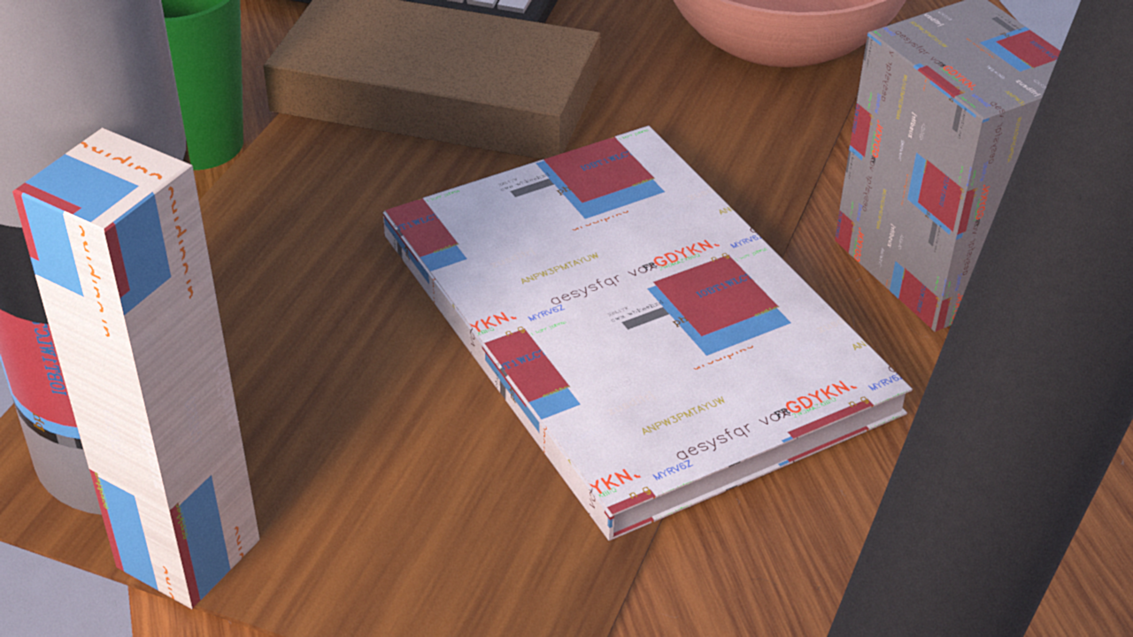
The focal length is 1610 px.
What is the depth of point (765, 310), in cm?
75.3
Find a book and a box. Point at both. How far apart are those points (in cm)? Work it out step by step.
Book: pixel (641, 327), depth ≈ 74.3 cm
Box: pixel (435, 74), depth ≈ 86.8 cm
Gap across the image ≈ 17.1 cm
Depth gap = 86.8 - 74.3 = 12.5 cm
Total distance = sqrt(gap across the image^2 + depth gap^2) = sqrt(17.1^2 + 12.5^2) = 21.2 cm
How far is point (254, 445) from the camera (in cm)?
70.7
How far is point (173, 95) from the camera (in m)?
0.587
